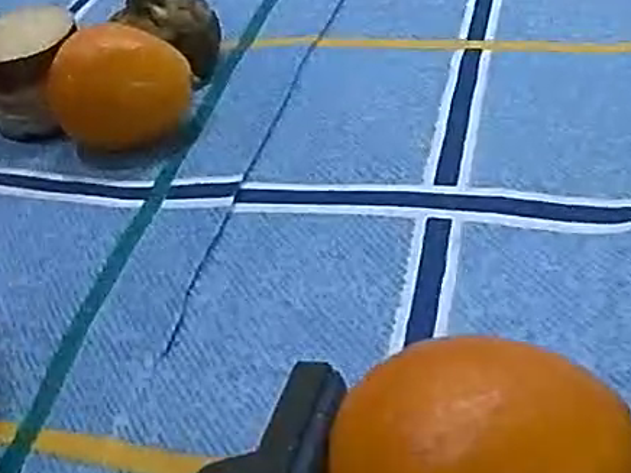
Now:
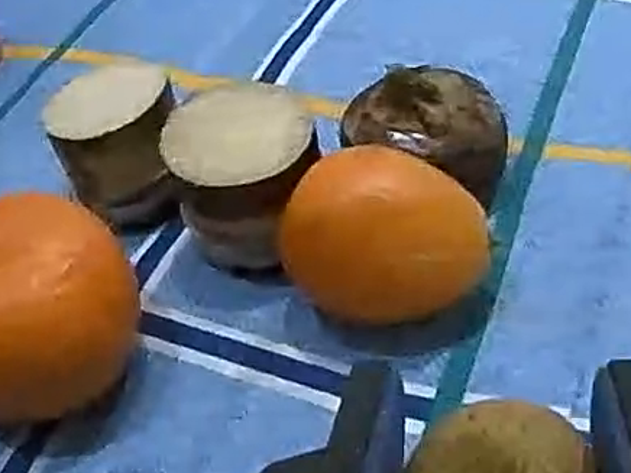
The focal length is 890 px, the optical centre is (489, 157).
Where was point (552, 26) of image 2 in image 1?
out of view
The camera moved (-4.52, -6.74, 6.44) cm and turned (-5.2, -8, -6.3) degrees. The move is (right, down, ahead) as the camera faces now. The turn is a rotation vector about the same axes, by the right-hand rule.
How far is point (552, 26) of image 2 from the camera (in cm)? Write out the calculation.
Match in image 1: out of view, so can't triangulate
Depth by eye ≈ 25.9 cm
